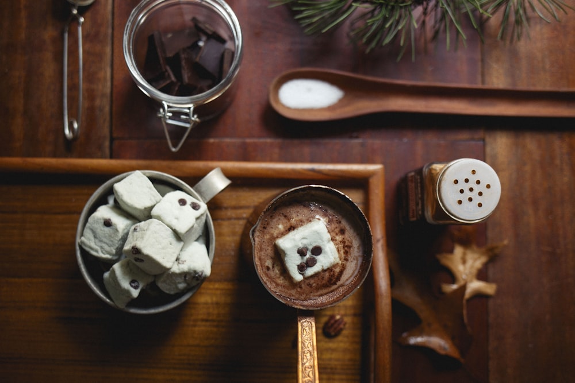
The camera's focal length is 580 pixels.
Width of the perforated shaker lid seen at (468, 190) please. Answer in cm. Answer in a sentence. To fit around the perforated shaker lid seen at (468, 190), the fingers should spread 4.3 cm.
the metal bowl seen at (99, 267) how wide
Answer in cm. Answer in a sentence. The physical width of the metal bowl seen at (99, 267) comes out to 9.5 cm.
Judging by the image, how wide do you think the spice shaker seen at (449, 192) is, in cm? Answer in a sentence. To grasp the spice shaker seen at (449, 192), the gripper must open about 4.2 cm.
need width of the hot chocolate seen at (341, 236)
Answer in cm. Answer in a sentence. From the image, the width of the hot chocolate seen at (341, 236) is estimated at 8.1 cm.
Looking at the bowl of marshmallows seen at (147, 240), how wide is it, in cm? Answer in a sentence. A gripper closing on the bowl of marshmallows seen at (147, 240) needs an opening of about 9.0 cm.
